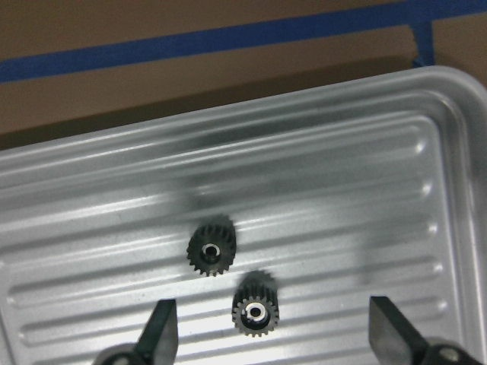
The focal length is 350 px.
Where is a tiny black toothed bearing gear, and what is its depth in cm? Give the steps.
Pixel: (211, 247)
Edge pixels: (211, 220), (211, 274)
Size in pixels = 274 - 220 = 54 px
True size ≈ 2.4 cm
Depth = focal length * true size / size in pixels = 350 * 2.4 / 54 = 15.6 cm
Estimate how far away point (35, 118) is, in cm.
16.2
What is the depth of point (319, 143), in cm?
15.8
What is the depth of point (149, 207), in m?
0.16
